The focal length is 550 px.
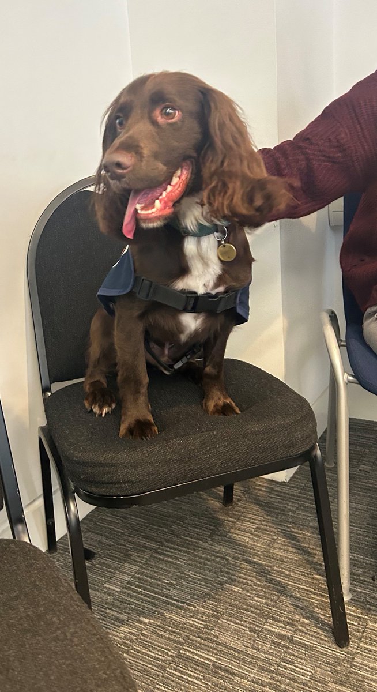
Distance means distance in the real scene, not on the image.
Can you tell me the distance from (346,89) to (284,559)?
142 centimetres

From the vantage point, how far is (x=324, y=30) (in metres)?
1.65

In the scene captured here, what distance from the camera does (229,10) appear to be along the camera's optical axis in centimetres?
143

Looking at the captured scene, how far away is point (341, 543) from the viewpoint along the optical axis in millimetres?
1201

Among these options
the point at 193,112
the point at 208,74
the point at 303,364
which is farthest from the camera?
the point at 303,364

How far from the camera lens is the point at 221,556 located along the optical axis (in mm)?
1395

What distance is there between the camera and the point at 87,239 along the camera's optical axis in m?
1.32

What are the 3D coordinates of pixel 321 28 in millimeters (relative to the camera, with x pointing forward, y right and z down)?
(1623, 393, -939)

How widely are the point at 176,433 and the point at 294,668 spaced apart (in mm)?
540

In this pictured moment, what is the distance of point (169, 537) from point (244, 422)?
24.6 inches

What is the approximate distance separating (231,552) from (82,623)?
0.84 meters

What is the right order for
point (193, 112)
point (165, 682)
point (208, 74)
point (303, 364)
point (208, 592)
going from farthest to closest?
point (303, 364) → point (208, 74) → point (208, 592) → point (165, 682) → point (193, 112)

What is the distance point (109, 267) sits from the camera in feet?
4.49

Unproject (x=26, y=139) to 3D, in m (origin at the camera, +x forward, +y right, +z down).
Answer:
(1.29, -0.38, -0.48)

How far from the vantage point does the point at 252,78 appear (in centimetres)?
145

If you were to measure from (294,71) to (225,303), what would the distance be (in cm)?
85

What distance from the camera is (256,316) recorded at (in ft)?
5.42

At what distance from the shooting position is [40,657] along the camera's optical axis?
590 millimetres

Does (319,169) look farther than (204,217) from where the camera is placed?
Yes

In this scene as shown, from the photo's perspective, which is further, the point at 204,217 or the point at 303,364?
the point at 303,364

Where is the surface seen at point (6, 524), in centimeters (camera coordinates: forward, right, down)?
(132, -44, 43)

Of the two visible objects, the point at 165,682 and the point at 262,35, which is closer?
the point at 165,682

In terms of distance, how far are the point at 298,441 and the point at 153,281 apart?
15.2 inches
